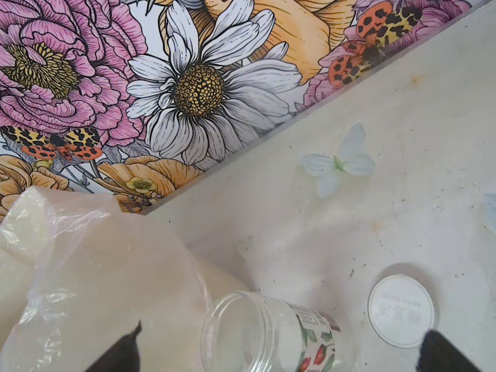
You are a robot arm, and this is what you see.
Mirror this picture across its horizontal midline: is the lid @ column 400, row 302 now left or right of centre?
right
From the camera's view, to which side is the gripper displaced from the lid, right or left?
left
